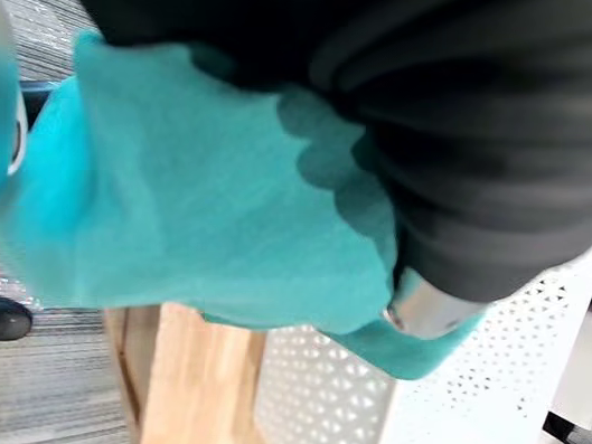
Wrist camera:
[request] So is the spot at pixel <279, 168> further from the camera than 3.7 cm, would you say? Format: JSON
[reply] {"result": true}
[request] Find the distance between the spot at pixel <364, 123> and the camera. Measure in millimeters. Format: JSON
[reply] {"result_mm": 69}
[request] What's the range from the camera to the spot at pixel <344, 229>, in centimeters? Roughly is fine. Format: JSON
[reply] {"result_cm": 7}
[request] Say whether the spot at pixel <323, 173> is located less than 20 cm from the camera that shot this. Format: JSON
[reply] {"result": true}
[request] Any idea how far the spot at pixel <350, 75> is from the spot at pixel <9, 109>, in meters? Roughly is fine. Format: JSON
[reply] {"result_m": 0.07}
